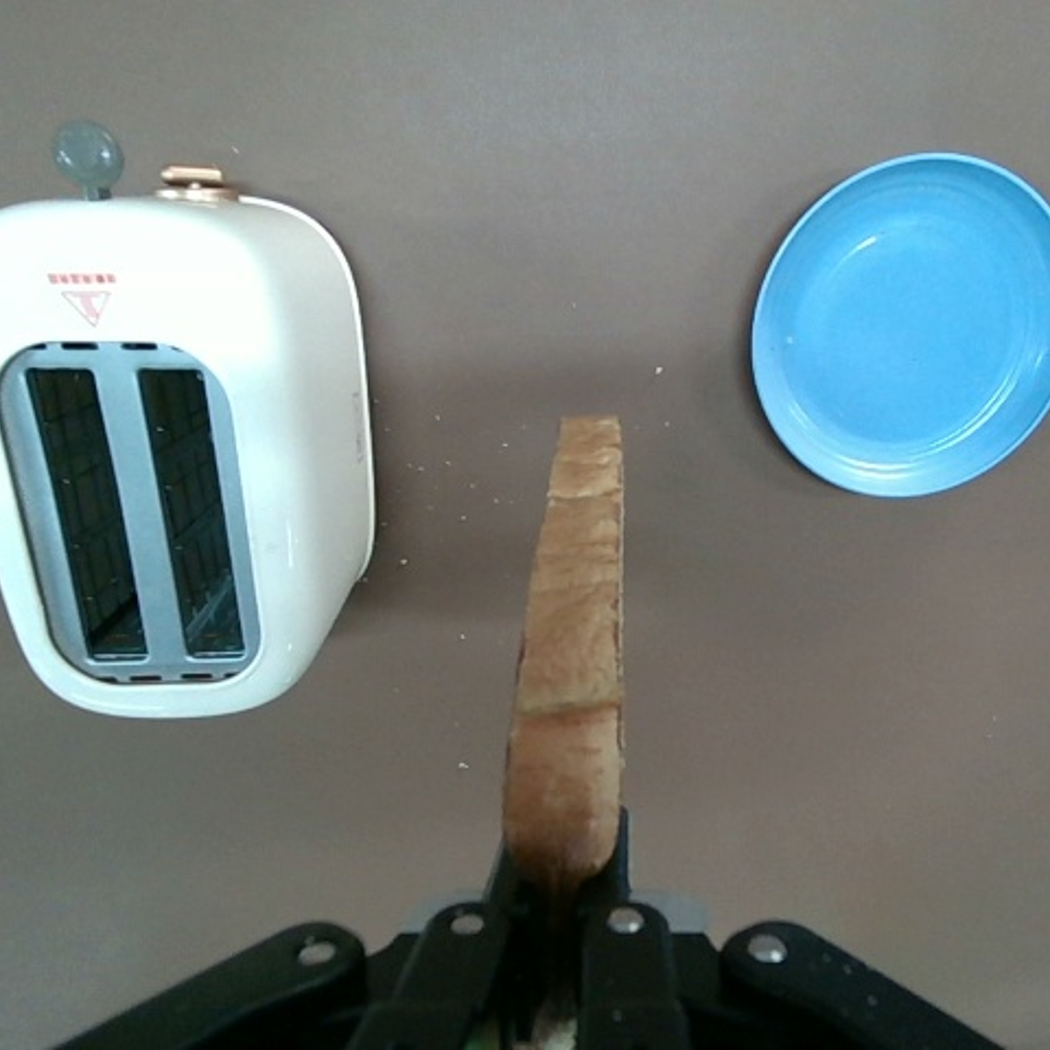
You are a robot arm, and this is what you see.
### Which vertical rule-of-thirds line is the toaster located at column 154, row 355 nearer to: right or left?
left

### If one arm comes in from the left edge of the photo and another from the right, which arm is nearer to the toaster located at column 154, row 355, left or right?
left

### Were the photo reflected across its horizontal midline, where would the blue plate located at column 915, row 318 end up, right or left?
right

